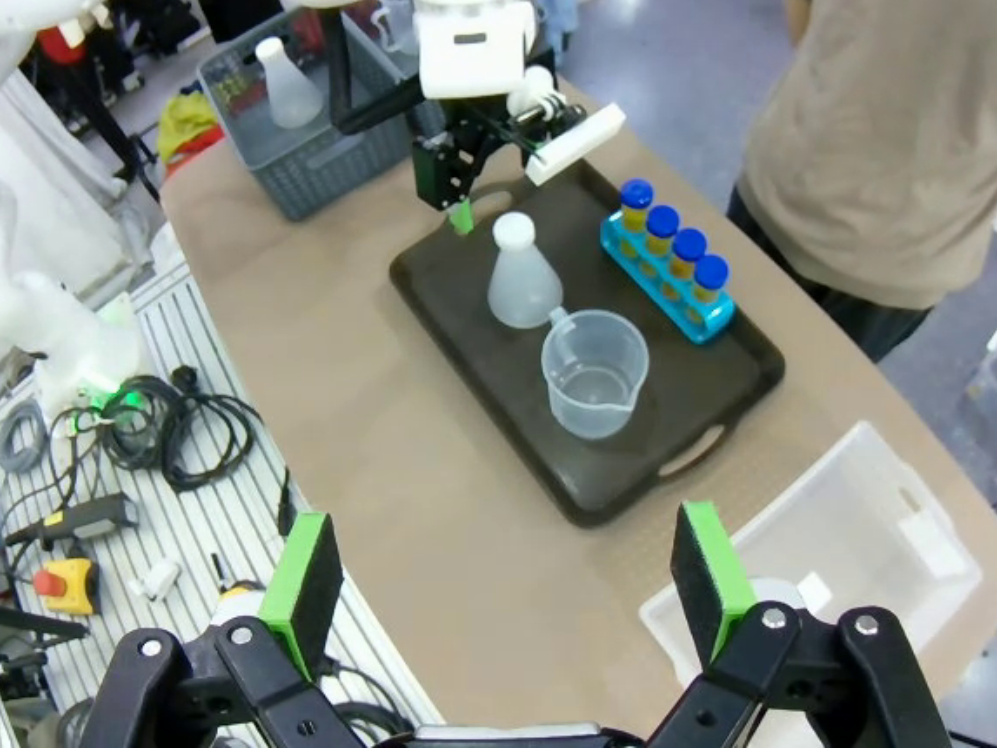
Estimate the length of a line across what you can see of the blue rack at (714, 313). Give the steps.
Real size ≈ 17.4 cm
Opposite edges: (609, 217), (721, 329)
Size in pixels = √((721 − 609)² + (329 − 217)²) = 158 px
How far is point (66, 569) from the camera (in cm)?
72.3
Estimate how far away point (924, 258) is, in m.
0.630
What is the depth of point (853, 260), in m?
0.683
